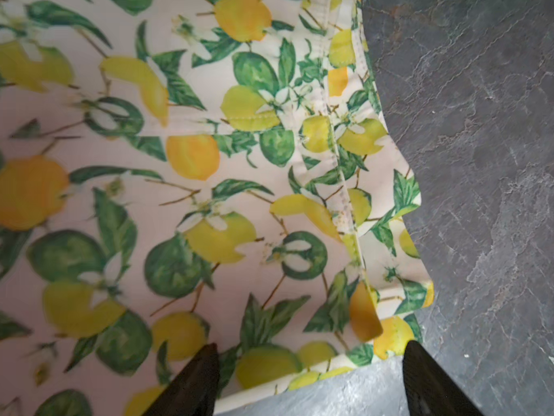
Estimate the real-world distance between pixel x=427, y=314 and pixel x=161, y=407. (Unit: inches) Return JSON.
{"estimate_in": 5.3}
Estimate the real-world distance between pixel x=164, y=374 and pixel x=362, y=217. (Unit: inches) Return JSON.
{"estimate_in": 3.7}
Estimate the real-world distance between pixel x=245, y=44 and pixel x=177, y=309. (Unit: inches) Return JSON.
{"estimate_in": 4.1}
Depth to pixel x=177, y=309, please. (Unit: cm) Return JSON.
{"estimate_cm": 10.3}
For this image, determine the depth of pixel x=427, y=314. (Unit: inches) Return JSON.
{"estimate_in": 5.7}
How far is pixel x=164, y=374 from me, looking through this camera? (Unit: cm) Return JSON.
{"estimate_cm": 10.1}
